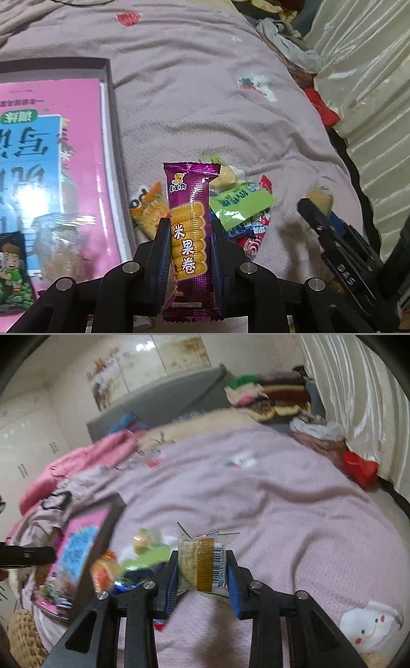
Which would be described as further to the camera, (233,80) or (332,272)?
(233,80)

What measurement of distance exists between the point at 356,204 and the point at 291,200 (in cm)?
23.5

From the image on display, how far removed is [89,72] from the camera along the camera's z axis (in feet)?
0.796

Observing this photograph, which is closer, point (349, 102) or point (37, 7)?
point (37, 7)

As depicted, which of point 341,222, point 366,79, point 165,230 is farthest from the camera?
point 366,79

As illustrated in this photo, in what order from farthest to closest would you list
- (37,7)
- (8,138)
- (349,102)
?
(349,102) → (37,7) → (8,138)

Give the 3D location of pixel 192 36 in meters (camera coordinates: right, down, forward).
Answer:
(-0.023, -0.273, 0.408)

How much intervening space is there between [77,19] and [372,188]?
1.686 m

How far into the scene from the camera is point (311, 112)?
47.3cm

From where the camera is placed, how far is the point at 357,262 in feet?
0.503

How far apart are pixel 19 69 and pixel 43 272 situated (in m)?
0.246

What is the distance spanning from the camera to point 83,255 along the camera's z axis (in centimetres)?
16.4

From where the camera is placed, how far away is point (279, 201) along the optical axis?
30.1 centimetres

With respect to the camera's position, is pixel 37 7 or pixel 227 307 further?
pixel 37 7

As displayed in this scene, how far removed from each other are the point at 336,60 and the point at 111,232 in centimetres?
164.9

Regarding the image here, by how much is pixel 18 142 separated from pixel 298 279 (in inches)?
15.02

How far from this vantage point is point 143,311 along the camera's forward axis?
0.211 feet

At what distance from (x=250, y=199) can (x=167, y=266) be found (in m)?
0.153

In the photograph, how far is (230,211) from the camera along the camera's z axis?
21.4cm

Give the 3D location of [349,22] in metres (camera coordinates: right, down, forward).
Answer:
(1.134, -1.103, 1.165)

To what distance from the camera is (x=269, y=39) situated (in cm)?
124.8

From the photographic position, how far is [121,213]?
191mm

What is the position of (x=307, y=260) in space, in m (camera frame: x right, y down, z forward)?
(0.150, 0.135, 0.274)
